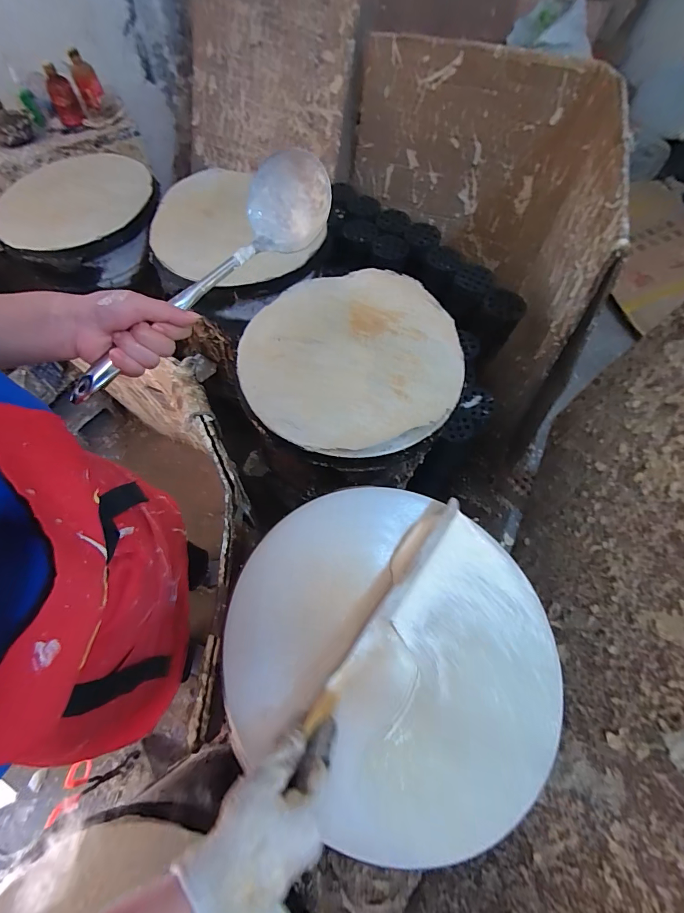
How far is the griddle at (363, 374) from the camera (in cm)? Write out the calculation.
Edge pixels: (236, 363), (464, 363)
Physical size ≈ 39.4 cm
Apparent size = 464 - 236 = 228 px
Focal length ≈ 390 px
Distance = focal length × physical size / apparent size = 390 × 39.4 / 228 = 67.4 cm
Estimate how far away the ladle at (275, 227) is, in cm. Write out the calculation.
Edge pixels: (295, 149), (79, 402)
Physical size ≈ 34.6 cm
Apparent size = √((295 - 79)² + (402 - 149)²) = 333 px
Distance = focal length × physical size / apparent size = 390 × 34.6 / 333 = 40.5 cm
